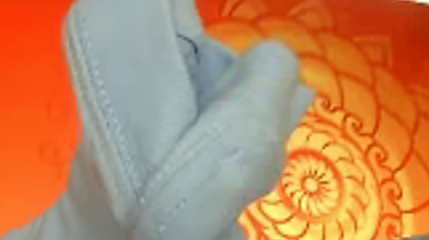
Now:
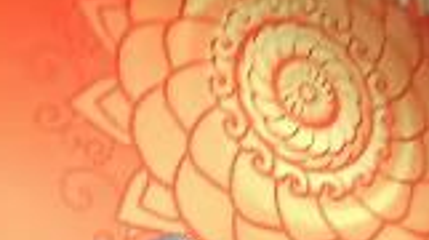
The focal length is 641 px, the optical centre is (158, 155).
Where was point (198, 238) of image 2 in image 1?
out of view
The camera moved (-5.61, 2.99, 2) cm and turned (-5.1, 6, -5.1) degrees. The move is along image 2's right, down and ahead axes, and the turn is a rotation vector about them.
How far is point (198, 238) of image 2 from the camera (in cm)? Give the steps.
Match in image 1: out of view, so can't triangulate
Estimated depth ~ 62.2 cm
